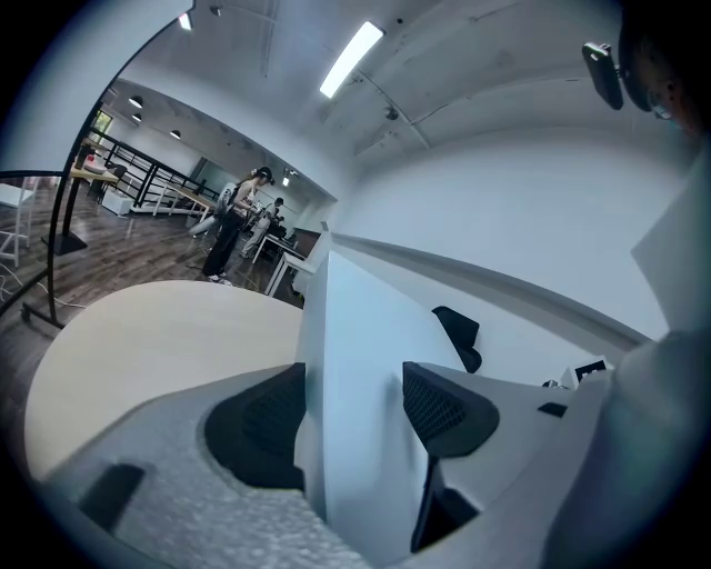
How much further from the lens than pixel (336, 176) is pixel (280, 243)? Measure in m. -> 0.80 m.
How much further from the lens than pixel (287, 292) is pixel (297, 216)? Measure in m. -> 1.44 m.
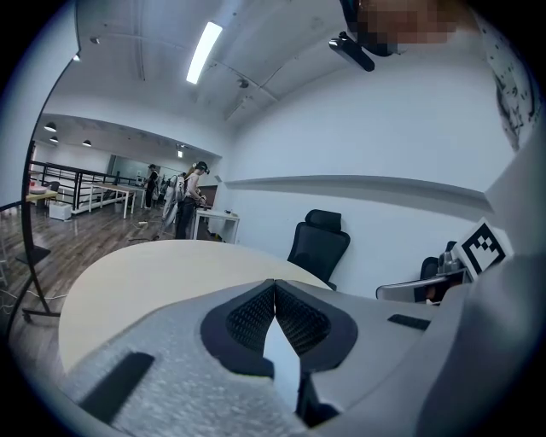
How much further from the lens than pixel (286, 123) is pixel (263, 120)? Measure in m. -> 0.50 m.
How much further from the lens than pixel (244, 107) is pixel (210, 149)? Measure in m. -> 0.56 m.
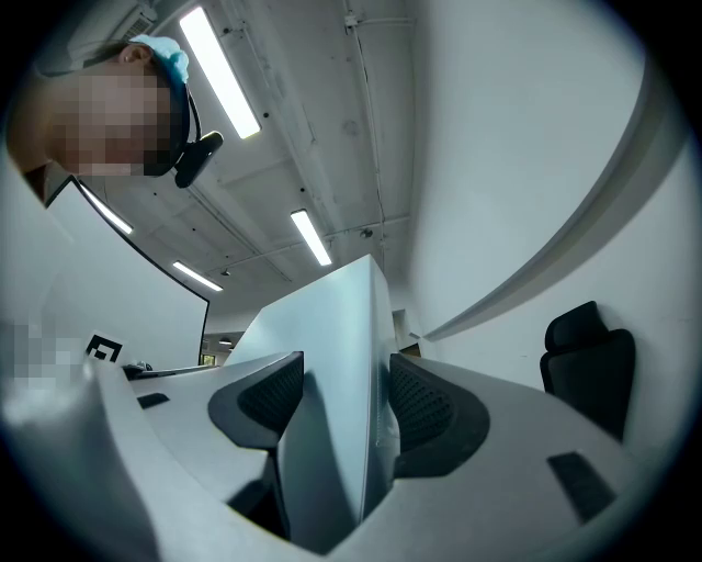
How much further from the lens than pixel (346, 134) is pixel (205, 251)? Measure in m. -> 1.60 m.
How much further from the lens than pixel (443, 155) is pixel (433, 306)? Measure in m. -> 1.01 m.
